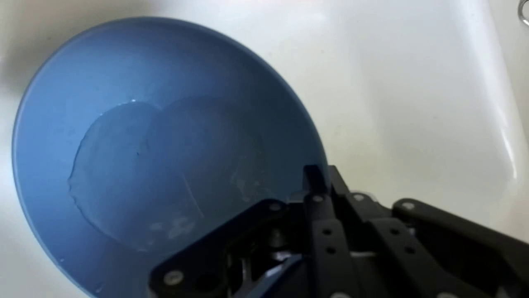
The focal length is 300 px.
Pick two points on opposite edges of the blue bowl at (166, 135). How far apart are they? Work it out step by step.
Physical size: about 15.4 cm
Edge pixels: (29, 221), (263, 61)
Size in the image = sqrt((263 - 29)^2 + (221 - 61)^2) = 283 px
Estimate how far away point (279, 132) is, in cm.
18.3
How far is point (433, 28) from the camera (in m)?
0.37
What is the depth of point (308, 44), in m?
0.47
